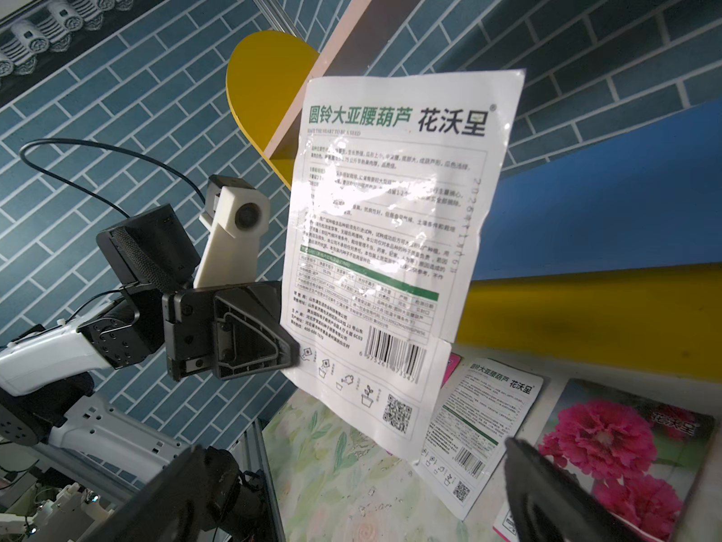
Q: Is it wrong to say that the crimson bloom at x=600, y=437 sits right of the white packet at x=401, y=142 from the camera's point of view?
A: No.
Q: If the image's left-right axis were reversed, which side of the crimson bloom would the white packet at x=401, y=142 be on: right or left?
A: Right.
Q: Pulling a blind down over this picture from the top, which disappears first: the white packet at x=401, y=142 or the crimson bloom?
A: The white packet.
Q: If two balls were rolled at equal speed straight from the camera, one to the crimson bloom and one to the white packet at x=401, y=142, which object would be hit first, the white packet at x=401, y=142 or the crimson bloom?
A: The white packet.
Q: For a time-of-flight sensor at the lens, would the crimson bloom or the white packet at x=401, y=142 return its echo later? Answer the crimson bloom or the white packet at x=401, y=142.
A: The crimson bloom.
